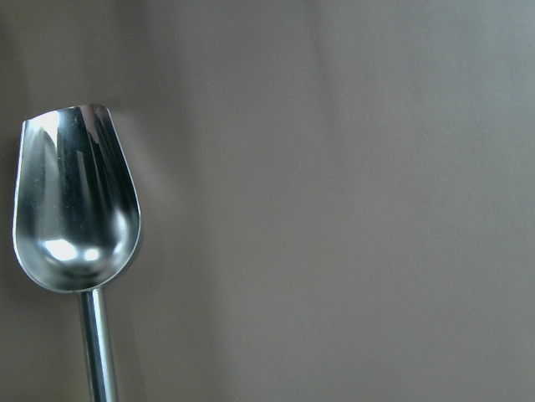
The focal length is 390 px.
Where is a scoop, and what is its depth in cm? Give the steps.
Location: (77, 218)
Edges: (14, 248), (133, 255)
Apparent size = √((133 − 14)² + (255 − 248)²) = 119 px
True size ≈ 8.7 cm
Distance from the camera = focal length × true size ÷ apparent size = 390 × 8.7 ÷ 119 = 28.5 cm
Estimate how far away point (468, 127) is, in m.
0.323
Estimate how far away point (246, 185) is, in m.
0.327
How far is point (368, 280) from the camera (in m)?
0.332
